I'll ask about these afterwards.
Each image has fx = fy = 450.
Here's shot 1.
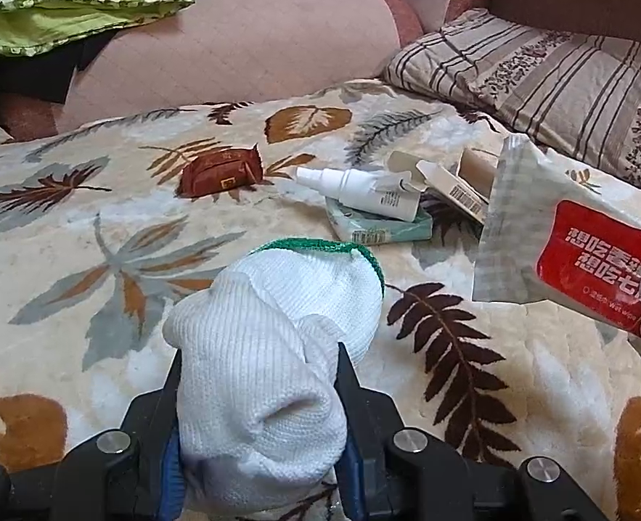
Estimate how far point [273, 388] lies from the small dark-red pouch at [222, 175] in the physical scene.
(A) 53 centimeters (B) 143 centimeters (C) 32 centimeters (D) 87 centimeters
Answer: (C) 32 centimeters
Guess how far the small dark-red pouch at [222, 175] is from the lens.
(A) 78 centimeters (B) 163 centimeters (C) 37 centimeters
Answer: (C) 37 centimeters
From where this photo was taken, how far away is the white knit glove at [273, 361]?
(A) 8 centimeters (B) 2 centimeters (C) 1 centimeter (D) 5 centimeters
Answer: (A) 8 centimeters
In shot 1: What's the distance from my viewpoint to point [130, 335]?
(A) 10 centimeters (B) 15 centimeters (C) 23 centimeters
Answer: (C) 23 centimeters
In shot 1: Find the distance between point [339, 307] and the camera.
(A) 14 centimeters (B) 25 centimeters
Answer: (A) 14 centimeters
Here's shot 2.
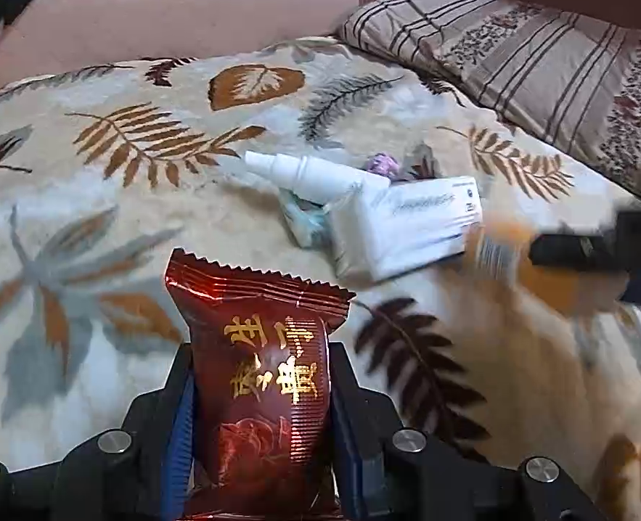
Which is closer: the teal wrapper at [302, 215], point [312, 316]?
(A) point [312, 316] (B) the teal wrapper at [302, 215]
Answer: (A) point [312, 316]
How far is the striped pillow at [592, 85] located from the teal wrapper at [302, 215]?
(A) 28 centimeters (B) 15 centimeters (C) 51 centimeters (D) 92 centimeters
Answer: (C) 51 centimeters
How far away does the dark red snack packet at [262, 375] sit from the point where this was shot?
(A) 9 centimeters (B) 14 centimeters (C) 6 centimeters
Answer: (A) 9 centimeters
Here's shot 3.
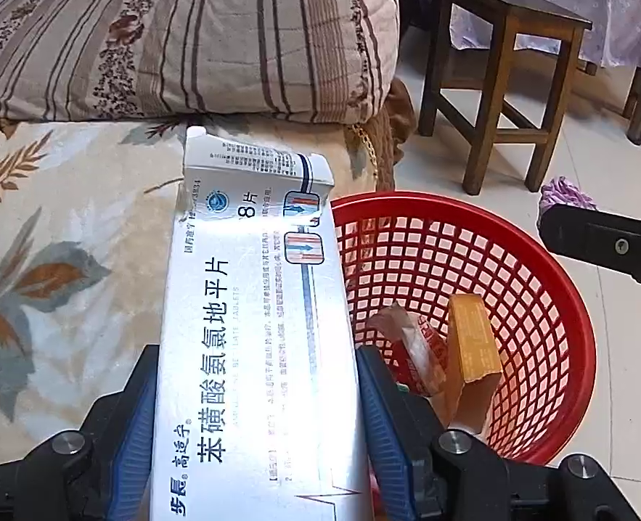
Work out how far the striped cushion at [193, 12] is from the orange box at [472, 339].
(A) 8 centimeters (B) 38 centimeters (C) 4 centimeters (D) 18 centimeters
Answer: (B) 38 centimeters
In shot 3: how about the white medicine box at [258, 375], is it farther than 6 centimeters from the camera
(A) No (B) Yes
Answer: (B) Yes
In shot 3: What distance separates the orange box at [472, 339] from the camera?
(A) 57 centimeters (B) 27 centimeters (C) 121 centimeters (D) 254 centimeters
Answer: (B) 27 centimeters
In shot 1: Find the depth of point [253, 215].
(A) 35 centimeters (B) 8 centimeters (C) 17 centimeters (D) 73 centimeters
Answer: (A) 35 centimeters
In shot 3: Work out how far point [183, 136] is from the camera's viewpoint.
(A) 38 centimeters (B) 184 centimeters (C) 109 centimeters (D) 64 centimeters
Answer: (A) 38 centimeters
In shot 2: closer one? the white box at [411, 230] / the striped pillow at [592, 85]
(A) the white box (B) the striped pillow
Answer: (A) the white box
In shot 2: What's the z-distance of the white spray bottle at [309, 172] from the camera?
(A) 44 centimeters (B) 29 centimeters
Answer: (B) 29 centimeters
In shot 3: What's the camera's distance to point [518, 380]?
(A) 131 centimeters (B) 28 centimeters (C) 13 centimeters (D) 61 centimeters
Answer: (B) 28 centimeters
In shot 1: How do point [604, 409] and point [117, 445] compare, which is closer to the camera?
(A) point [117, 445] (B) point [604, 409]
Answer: (A) point [117, 445]
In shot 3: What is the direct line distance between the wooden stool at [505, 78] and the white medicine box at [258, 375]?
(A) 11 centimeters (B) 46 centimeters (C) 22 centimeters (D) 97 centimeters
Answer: (D) 97 centimeters
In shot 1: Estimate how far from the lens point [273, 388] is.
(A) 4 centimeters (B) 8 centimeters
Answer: (B) 8 centimeters
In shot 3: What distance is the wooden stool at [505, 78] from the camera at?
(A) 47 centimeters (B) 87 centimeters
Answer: (B) 87 centimeters
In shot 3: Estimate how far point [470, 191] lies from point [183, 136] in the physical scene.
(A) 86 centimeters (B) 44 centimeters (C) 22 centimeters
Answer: (A) 86 centimeters
